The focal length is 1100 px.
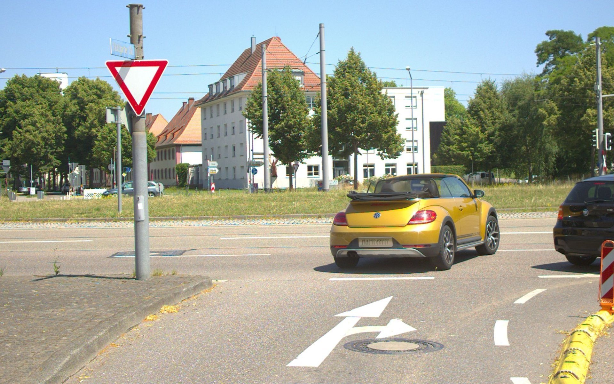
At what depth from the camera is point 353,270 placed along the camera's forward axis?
16441 mm

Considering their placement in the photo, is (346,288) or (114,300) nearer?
(114,300)

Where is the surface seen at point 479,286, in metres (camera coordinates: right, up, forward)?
(2.27, -1.27, 14.22)

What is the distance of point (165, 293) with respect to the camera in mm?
12662

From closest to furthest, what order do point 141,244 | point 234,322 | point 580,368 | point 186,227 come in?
1. point 580,368
2. point 234,322
3. point 141,244
4. point 186,227

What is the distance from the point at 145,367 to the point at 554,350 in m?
3.38

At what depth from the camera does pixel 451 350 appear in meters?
9.19

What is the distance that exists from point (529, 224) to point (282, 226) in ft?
19.4

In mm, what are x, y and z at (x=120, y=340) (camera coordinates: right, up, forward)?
(-1647, -1345, 9764)

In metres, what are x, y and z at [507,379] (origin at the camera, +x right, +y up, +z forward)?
(1.47, -1.38, 7.98)

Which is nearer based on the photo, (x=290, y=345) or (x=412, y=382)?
(x=412, y=382)

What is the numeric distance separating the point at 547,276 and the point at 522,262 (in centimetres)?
206

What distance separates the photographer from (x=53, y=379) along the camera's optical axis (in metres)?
7.60

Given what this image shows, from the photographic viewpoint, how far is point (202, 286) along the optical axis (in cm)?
1378

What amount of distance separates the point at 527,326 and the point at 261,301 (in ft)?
11.7

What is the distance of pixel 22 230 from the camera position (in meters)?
28.4

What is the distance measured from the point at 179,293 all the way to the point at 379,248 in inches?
154

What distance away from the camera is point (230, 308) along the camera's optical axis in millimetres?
12334

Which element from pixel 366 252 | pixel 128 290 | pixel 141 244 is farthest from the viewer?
pixel 141 244

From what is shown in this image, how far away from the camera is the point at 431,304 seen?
1254cm

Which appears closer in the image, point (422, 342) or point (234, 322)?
point (422, 342)

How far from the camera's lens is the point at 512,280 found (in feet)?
48.8

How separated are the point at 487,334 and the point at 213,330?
2.60 m
